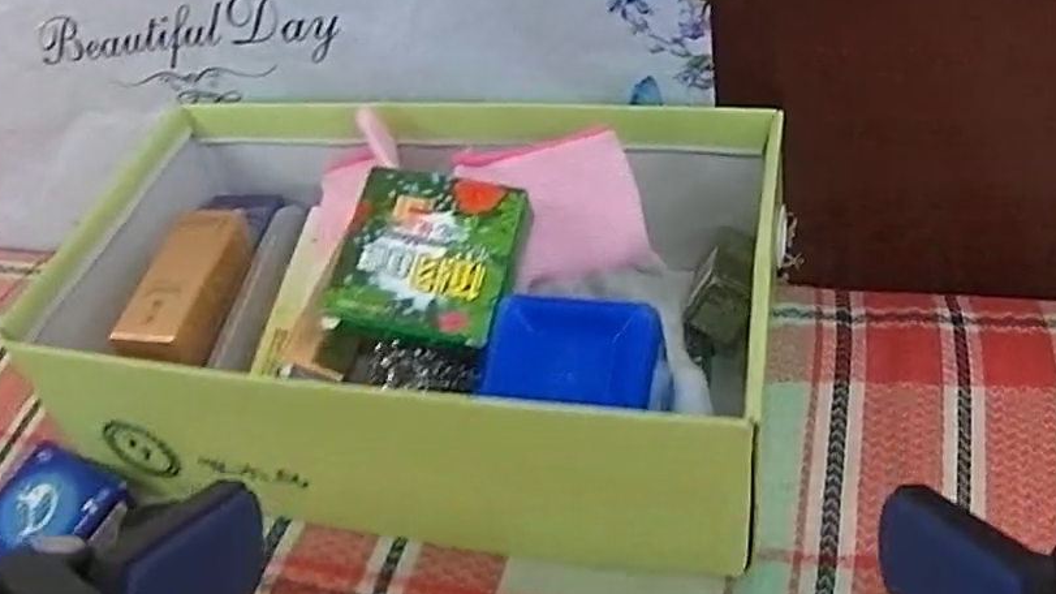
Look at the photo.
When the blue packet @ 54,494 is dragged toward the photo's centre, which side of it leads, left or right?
Right
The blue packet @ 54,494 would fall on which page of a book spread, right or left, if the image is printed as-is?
Left
